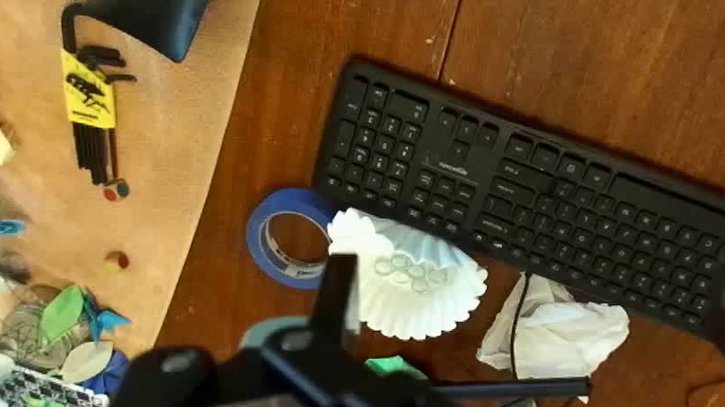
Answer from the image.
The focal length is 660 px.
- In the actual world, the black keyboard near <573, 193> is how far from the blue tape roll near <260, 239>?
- 31.7 cm or so.
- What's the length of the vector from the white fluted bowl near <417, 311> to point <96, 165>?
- My estimate is 37.2 cm.
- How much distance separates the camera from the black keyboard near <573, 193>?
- 56.5 cm.
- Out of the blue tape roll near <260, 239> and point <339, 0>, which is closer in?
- That's point <339, 0>.
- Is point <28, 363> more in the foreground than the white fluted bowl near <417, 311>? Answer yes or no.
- No.
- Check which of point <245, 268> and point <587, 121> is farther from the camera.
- Point <245, 268>, by depth.
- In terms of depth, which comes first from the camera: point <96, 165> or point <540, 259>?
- Point <540, 259> is the nearer one.
